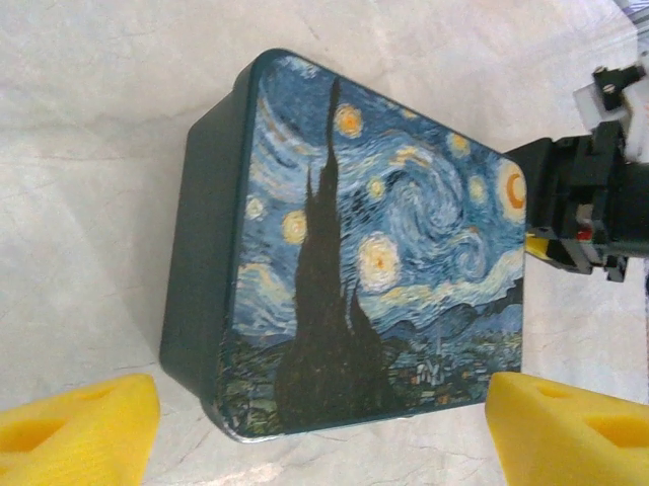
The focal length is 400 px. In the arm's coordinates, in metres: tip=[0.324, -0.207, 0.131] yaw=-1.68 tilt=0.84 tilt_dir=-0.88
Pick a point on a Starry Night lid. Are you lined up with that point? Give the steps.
Starry Night lid: at (375, 304)
Going straight down, the gripper lands at: (248, 370)
Offset right in the image ≈ 0.052 m
Offset up in the image ≈ 0.018 m
Image right, in the arm's axes = (cos(yaw), sin(yaw)) = (cos(-1.68), sin(-1.68)) = (-0.109, -0.994)
Image up, in the arm's axes = (-sin(yaw), cos(yaw)) = (0.994, -0.109)
Move = offset right · image right + offset up · image up = 0.052 · (-0.109, -0.994) + 0.018 · (0.994, -0.109) = (0.012, -0.054) m
Goal = tip + move = (0.324, -0.207) + (0.012, -0.054) = (0.336, -0.261) m
Distance to move = √(0.012² + (-0.054)²) = 0.055 m
Lined up (within 0.02 m)? 0.055 ≥ 0.02, so no
